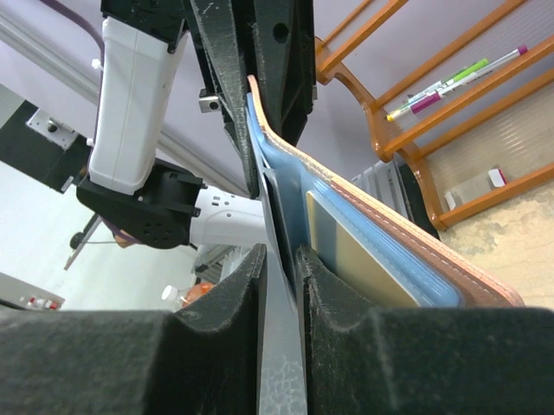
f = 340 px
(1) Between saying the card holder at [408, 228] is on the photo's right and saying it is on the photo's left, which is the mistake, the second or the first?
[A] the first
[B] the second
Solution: B
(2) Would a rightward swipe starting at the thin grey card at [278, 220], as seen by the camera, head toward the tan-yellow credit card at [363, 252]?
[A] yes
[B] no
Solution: A
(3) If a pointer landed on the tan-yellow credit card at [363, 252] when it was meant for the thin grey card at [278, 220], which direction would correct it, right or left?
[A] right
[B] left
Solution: B
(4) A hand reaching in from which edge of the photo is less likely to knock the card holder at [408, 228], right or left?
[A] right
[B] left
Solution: B
